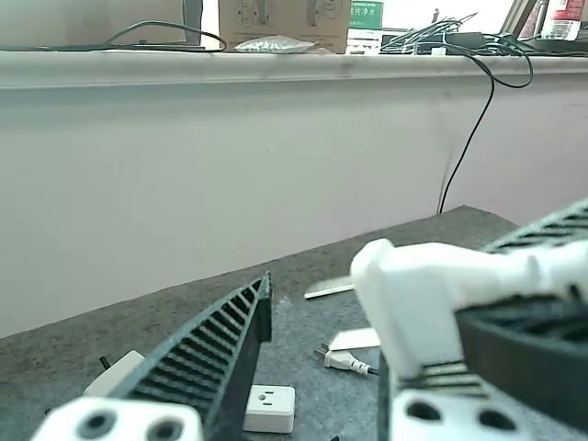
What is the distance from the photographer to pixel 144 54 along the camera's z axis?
1.339ft

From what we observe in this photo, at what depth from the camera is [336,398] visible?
14.57 inches

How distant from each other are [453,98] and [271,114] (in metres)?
0.333

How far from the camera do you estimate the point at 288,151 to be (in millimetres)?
570

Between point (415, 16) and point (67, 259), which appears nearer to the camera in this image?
point (67, 259)

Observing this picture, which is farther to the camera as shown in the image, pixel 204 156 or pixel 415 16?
pixel 415 16

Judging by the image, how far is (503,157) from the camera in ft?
2.616

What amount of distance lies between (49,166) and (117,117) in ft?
0.278

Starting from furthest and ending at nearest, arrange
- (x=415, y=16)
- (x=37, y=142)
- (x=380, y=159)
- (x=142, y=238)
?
(x=415, y=16) > (x=380, y=159) > (x=142, y=238) > (x=37, y=142)

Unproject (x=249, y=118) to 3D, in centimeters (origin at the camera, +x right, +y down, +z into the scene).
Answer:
(-5.8, -13.2, 52.4)

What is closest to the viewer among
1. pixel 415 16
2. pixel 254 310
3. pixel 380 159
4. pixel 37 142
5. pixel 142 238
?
pixel 254 310

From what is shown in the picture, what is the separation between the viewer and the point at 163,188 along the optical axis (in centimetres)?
49.7

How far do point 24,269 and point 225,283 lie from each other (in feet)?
0.790

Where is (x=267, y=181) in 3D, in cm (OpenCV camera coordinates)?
(-3.7, -5.7, 56.8)

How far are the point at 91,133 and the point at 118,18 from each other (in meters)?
0.179

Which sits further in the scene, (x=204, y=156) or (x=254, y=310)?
(x=204, y=156)

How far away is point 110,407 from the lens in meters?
0.077

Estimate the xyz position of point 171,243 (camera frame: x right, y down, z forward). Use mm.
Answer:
(-156, 26, 521)

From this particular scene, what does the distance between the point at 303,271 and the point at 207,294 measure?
5.70 inches

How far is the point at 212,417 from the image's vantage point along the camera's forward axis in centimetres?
8.5

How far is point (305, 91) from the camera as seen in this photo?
54.8cm

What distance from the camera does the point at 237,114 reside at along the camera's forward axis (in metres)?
0.513

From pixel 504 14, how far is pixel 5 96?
0.858 m
